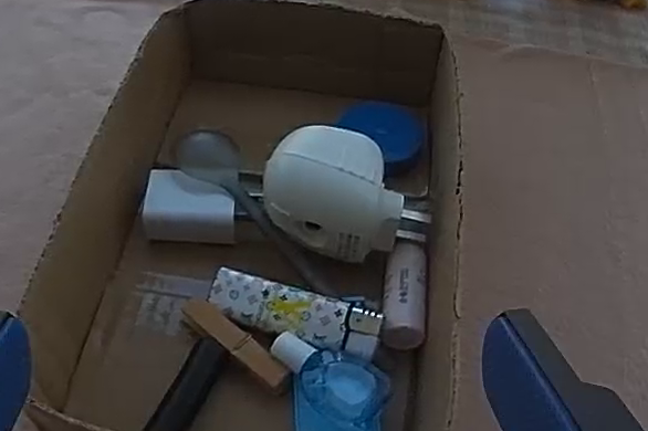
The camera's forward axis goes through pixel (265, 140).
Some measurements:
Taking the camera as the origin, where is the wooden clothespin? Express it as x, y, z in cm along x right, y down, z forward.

-0.8, 9.1, 28.9

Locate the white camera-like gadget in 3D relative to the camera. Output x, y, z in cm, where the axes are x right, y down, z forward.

3.4, 2.5, 30.6

